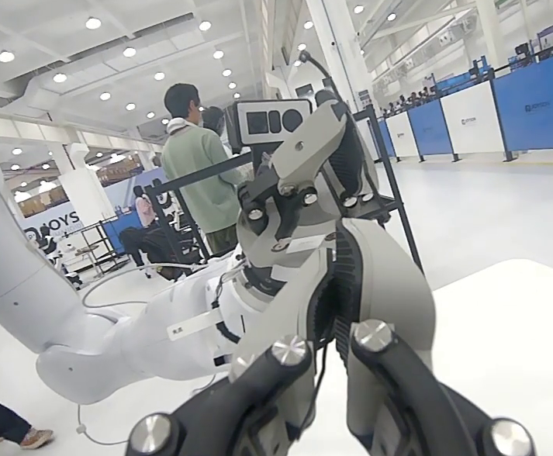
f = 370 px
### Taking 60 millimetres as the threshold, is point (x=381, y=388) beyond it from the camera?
Yes.

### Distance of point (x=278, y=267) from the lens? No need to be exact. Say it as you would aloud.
Two hundred fifty-eight millimetres.

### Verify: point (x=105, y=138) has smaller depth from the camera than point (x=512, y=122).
No.

